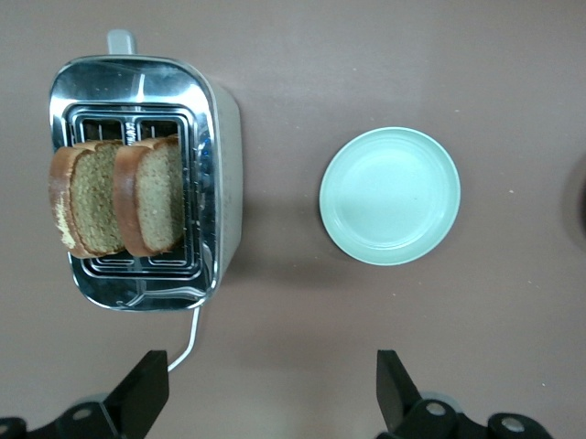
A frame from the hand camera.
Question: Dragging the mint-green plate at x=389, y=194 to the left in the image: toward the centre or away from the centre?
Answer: Toward the centre.

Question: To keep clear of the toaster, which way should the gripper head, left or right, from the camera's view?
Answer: Right.

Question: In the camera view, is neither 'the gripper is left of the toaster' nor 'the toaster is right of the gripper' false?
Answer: No.

